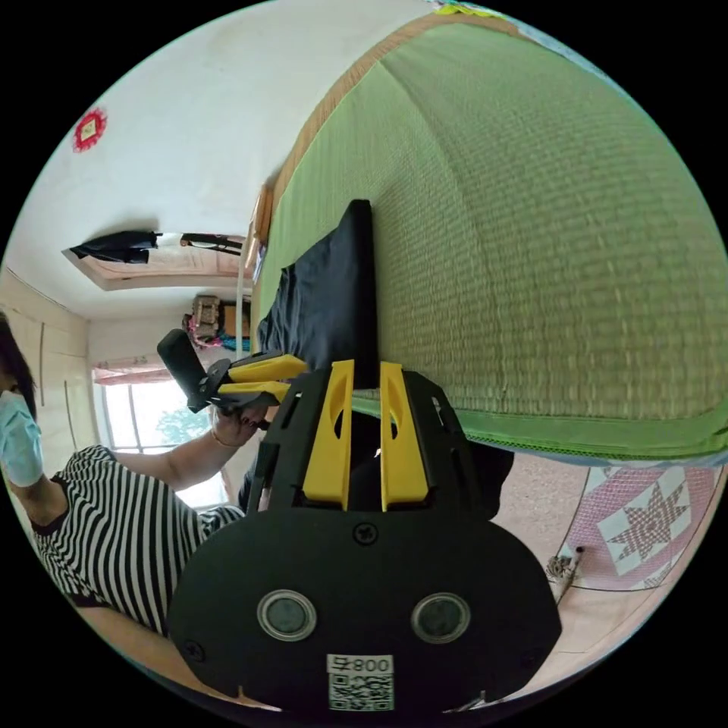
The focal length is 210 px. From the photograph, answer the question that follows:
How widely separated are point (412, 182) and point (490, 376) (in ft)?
0.825

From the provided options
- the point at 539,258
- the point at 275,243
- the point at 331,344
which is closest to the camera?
the point at 539,258

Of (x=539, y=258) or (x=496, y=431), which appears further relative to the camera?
(x=496, y=431)

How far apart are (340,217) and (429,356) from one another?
0.342m

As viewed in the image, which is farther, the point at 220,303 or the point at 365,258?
the point at 220,303

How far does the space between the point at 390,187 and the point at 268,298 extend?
2.960 ft

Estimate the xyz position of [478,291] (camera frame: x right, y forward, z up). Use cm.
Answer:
(9.6, 16.4, 6.9)

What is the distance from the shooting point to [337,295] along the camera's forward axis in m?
0.340

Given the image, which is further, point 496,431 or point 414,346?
point 414,346

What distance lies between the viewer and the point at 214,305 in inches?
108.08

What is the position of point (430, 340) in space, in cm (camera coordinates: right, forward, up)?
(6.4, 21.3, 3.1)

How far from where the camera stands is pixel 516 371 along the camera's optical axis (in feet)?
0.472

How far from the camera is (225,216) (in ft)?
3.999

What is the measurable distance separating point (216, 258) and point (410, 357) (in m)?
2.861

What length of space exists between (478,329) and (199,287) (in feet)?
11.482

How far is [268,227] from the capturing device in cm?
104.8

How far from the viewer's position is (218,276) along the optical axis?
95.59 inches

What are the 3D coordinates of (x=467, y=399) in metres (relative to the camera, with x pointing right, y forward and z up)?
(0.090, 0.181, -0.025)

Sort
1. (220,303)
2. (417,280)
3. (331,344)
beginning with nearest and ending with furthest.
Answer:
(417,280)
(331,344)
(220,303)

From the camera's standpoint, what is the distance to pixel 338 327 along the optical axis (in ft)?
1.097

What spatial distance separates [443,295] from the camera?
0.640 ft

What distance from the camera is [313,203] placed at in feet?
1.575

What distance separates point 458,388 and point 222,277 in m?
3.409
